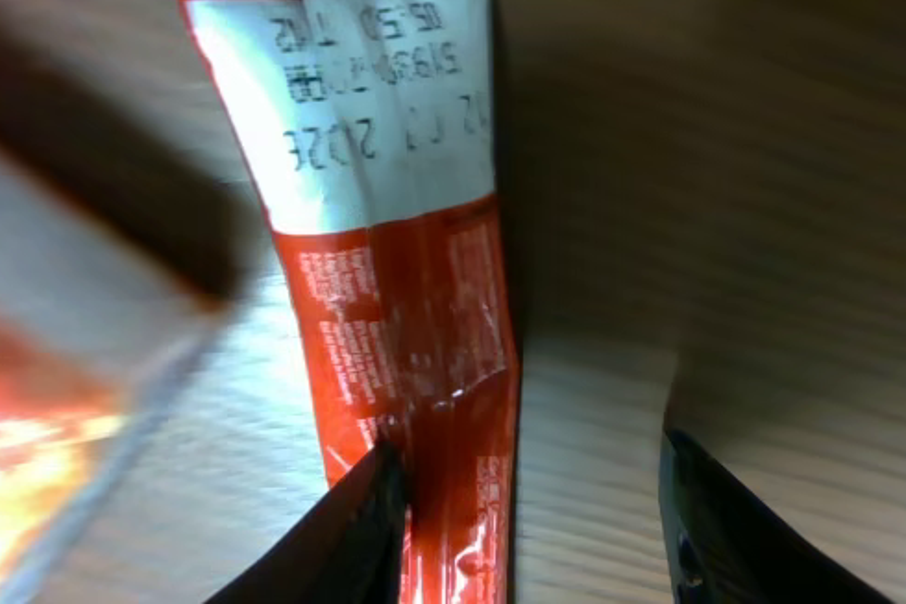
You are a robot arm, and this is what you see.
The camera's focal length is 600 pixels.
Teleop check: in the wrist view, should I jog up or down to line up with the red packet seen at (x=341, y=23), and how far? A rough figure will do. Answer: That's 3 in up, gripper frame.
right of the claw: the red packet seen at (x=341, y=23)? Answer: Nope.
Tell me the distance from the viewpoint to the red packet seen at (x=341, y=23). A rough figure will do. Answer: Looks like 3 in.
